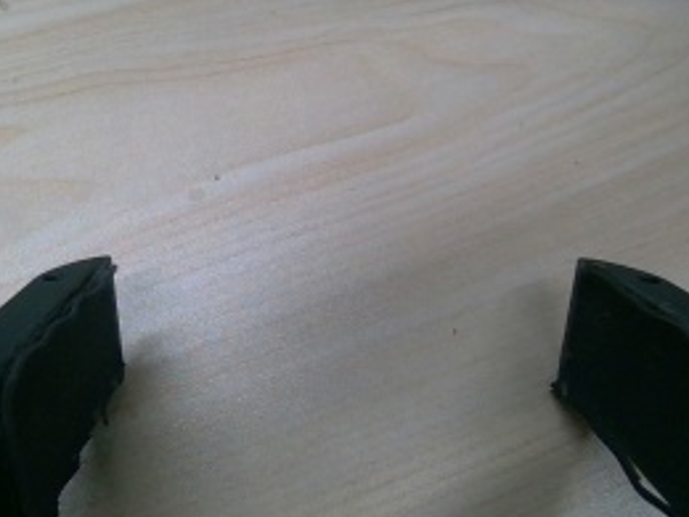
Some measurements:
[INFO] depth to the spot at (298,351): 110 mm.
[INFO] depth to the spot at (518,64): 148 mm.
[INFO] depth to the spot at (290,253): 119 mm.
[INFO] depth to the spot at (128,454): 98 mm.
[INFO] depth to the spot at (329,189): 127 mm.
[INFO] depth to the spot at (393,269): 119 mm.
